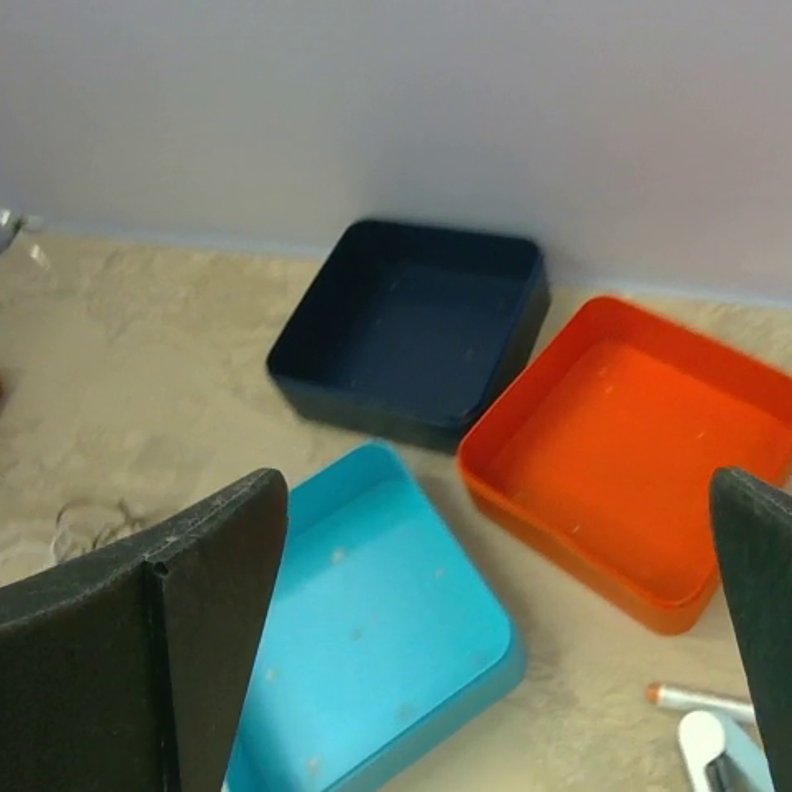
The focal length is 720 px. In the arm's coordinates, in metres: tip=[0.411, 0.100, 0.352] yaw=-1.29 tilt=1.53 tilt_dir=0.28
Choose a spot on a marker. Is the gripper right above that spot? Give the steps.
Marker: pixel (672, 697)
Going straight down, the gripper lands at: (600, 771)
Offset right in the picture ≈ 0.047 m
Offset up in the picture ≈ 0.036 m
Picture right, in the arm's axes = (cos(yaw), sin(yaw)) = (cos(-1.29), sin(-1.29)) = (0.277, -0.961)
Picture up, in the arm's axes = (-sin(yaw), cos(yaw)) = (0.961, 0.277)
Move = offset right × picture right + offset up × picture up = 0.047 × (0.277, -0.961) + 0.036 × (0.961, 0.277) = (0.048, -0.035) m
New position = tip + move = (0.411, 0.100) + (0.048, -0.035) = (0.459, 0.065) m
Length of the move = √(0.048² + (-0.035)²) = 0.059 m
Lined up (within 0.02 m)? 0.059 ≥ 0.02, so no
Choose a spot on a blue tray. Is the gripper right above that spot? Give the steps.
Blue tray: pixel (390, 655)
Going straight down, the gripper lands at: (600, 771)
Offset right in the picture ≈ -0.132 m
Offset up in the picture ≈ 0.072 m
Picture right, in the arm's axes = (cos(yaw), sin(yaw)) = (cos(-1.29), sin(-1.29)) = (0.277, -0.961)
Picture up, in the arm's axes = (-sin(yaw), cos(yaw)) = (0.961, 0.277)
Move = offset right × picture right + offset up × picture up = -0.132 × (0.277, -0.961) + 0.072 × (0.961, 0.277) = (0.033, 0.147) m
New position = tip + move = (0.411, 0.100) + (0.033, 0.147) = (0.444, 0.247) m
Length of the move = √(0.033² + 0.147²) = 0.151 m
Lined up (within 0.02 m)? 0.151 ≥ 0.02, so no
